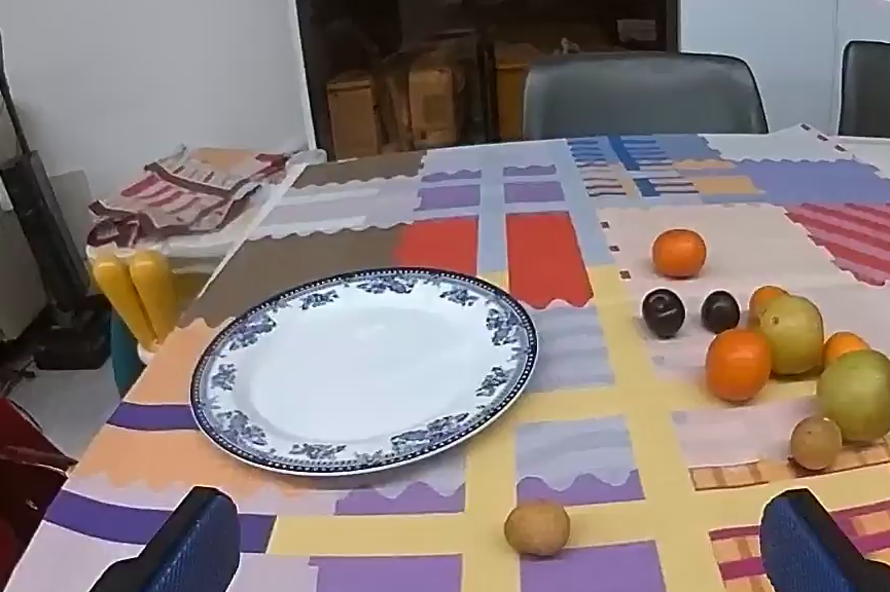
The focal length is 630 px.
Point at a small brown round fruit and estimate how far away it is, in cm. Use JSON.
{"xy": [538, 526], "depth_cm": 25.4}
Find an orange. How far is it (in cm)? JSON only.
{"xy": [739, 355], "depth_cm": 32.5}
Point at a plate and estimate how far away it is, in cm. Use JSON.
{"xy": [366, 369], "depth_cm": 38.5}
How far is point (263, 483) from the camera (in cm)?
30.7
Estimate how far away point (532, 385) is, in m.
0.367
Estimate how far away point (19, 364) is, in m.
1.707
